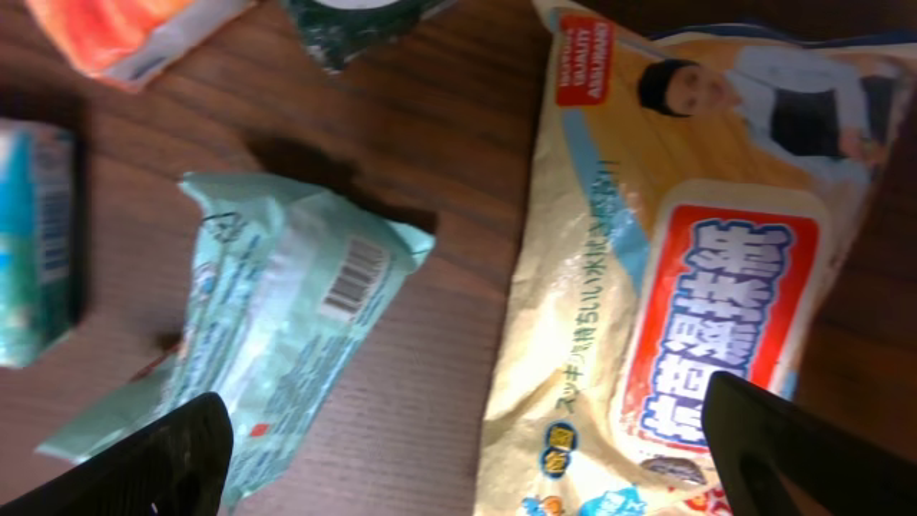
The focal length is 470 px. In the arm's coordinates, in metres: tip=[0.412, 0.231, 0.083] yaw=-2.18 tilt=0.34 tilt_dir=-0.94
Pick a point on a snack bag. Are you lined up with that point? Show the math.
Snack bag: at (718, 136)
Where the gripper would land: (429, 319)
Offset right in the image ≈ 0.081 m
Offset up in the image ≈ 0.065 m
Image right, in the arm's axes = (cos(yaw), sin(yaw)) = (cos(-2.18), sin(-2.18)) = (-0.572, -0.820)
Image up, in the arm's axes = (-sin(yaw), cos(yaw)) = (0.820, -0.572)
Move = offset right · image right + offset up · image up = 0.081 · (-0.572, -0.820) + 0.065 · (0.820, -0.572) = (0.007, -0.104) m
Goal = tip + move = (0.412, 0.231) + (0.007, -0.104) = (0.419, 0.127) m
Distance to move = √(0.007² + (-0.104)²) = 0.104 m
Lined up (within 0.02 m)? 0.104 ≥ 0.02, so no
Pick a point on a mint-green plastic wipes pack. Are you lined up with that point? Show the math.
Mint-green plastic wipes pack: at (304, 263)
Where the gripper would land: (429, 319)
Offset right in the image ≈ -0.040 m
Offset up in the image ≈ 0.028 m
Image right, in the arm's axes = (cos(yaw), sin(yaw)) = (cos(-2.18), sin(-2.18)) = (-0.572, -0.820)
Image up, in the arm's axes = (-sin(yaw), cos(yaw)) = (0.820, -0.572)
Move = offset right · image right + offset up · image up = -0.040 · (-0.572, -0.820) + 0.028 · (0.820, -0.572) = (0.046, 0.017) m
Goal = tip + move = (0.412, 0.231) + (0.046, 0.017) = (0.458, 0.248) m
Distance to move = √(0.046² + 0.017²) = 0.049 m
Lined up (within 0.02 m)? 0.049 ≥ 0.02, so no
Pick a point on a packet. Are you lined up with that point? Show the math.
Packet: at (36, 144)
Where the gripper would land: (429, 319)
Offset right in the image ≈ -0.122 m
Offset up in the image ≈ 0.063 m
Image right, in the arm's axes = (cos(yaw), sin(yaw)) = (cos(-2.18), sin(-2.18)) = (-0.572, -0.820)
Image up, in the arm's axes = (-sin(yaw), cos(yaw)) = (0.820, -0.572)
Move = offset right · image right + offset up · image up = -0.122 · (-0.572, -0.820) + 0.063 · (0.820, -0.572) = (0.121, 0.064) m
Goal = tip + move = (0.412, 0.231) + (0.121, 0.064) = (0.533, 0.295) m
Distance to move = √(0.121² + 0.064²) = 0.137 m
Lined up (within 0.02 m)? 0.137 ≥ 0.02, so no
